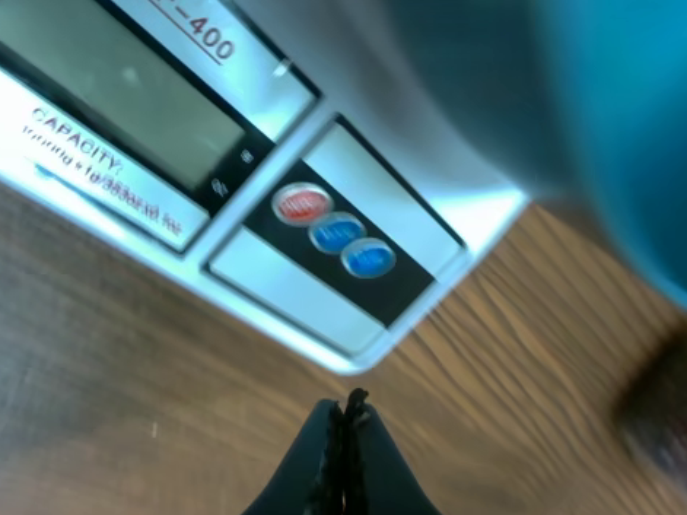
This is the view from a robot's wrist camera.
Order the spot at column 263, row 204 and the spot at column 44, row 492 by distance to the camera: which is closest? the spot at column 263, row 204
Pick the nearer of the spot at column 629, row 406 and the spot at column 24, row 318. the spot at column 24, row 318
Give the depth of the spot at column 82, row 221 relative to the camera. 113 mm
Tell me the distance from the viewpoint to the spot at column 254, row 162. 120 mm
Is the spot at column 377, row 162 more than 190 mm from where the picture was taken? no
